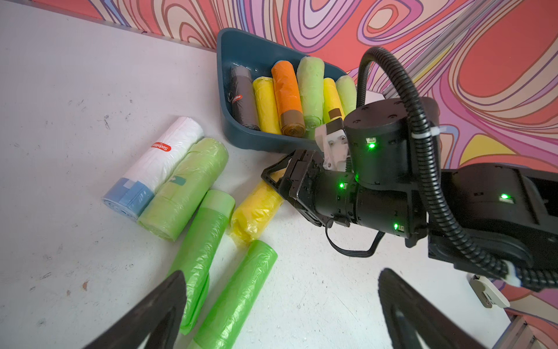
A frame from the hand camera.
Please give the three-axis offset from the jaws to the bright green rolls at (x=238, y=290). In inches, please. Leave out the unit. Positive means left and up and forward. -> +1.9, -5.2, +3.3
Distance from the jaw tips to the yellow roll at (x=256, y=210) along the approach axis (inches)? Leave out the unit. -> 6.0
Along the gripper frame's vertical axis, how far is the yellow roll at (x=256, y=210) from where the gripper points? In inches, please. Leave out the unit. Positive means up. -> -3.0
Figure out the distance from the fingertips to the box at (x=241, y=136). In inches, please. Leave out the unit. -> 9.6
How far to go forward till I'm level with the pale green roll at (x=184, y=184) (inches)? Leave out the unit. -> 5.8
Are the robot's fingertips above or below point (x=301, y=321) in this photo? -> above
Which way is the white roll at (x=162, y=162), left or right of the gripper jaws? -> left
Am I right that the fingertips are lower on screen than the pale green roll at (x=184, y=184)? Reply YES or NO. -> YES
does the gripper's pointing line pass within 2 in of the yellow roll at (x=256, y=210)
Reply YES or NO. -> NO
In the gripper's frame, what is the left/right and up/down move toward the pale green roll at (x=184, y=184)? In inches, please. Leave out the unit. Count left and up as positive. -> +4.6, -1.4
